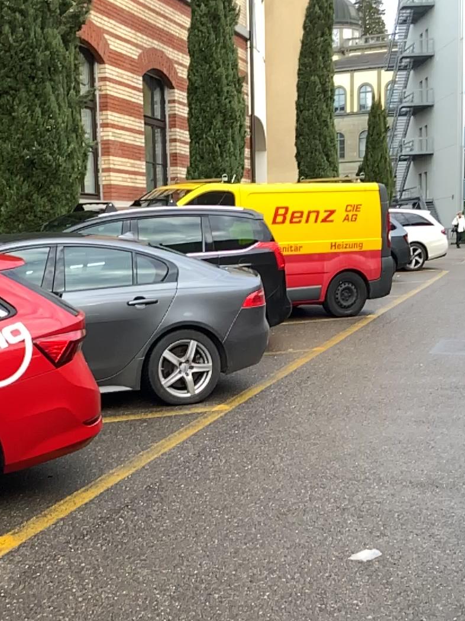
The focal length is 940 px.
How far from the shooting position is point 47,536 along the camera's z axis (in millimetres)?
4467

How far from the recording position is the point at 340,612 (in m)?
3.64

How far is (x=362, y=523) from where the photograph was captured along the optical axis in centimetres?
461

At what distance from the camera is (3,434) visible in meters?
4.80

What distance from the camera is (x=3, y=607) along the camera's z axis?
12.0 feet
